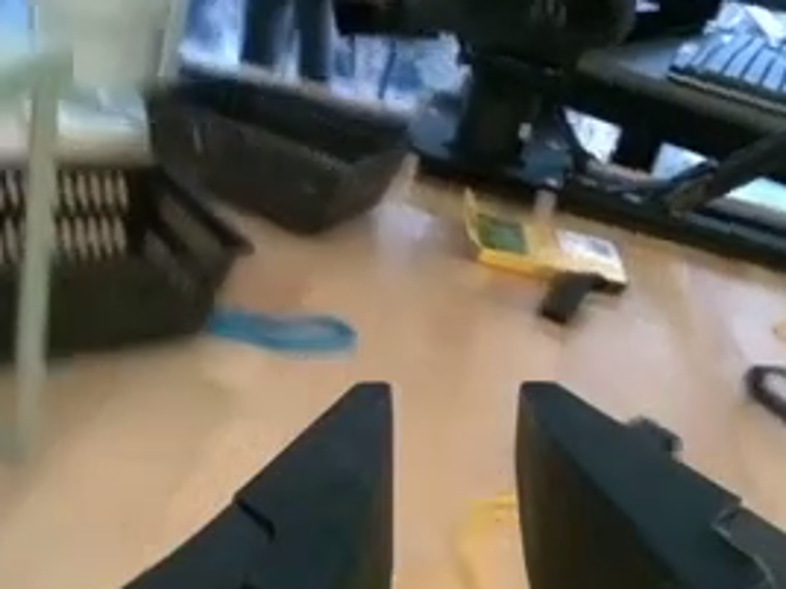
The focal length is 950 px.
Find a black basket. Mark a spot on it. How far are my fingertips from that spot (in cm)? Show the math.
Where the fingertips would meet: pixel (451, 426), depth ≈ 11.0 cm
Black basket: pixel (291, 153), depth ≈ 57.0 cm
Ahead = object depth - fingertip depth = 57.0 - 11.0 = 46.0 cm
Right of the fingertips ≈ -5.3 cm
Down from the fingertips ≈ -8.3 cm
Distance = sqrt(ahead^2 + right^2 + down^2) = sqrt(46.0^2 + (-5.3)^2 + (-8.3)^2) = 47.0 cm
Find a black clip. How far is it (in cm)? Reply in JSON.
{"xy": [781, 388], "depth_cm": 52.7}
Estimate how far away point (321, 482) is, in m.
0.08
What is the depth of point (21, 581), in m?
0.30
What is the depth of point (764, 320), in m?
0.63
